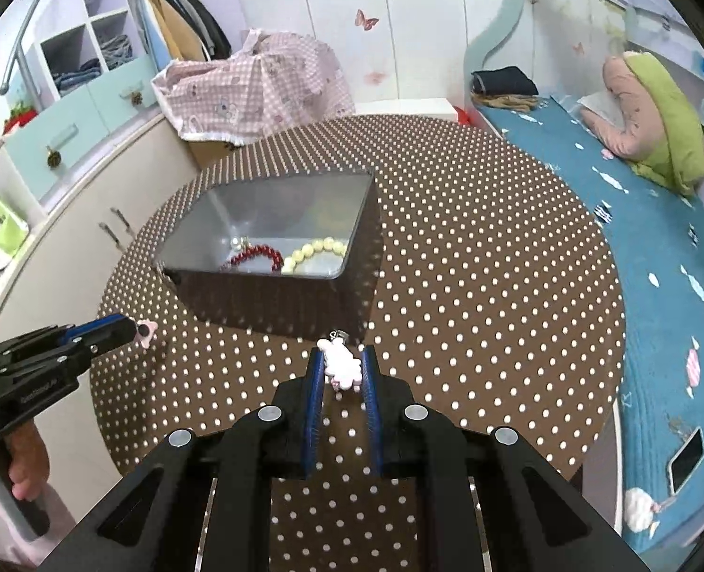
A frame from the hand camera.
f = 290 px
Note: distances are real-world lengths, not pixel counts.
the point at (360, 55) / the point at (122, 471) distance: 1.759 m
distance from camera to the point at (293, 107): 0.875 m
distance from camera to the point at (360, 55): 1.208 m
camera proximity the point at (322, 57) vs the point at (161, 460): The point at (161, 460)
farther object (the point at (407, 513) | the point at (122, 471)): The point at (122, 471)
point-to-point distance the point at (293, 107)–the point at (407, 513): 1.089 m
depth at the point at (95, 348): 0.138 m
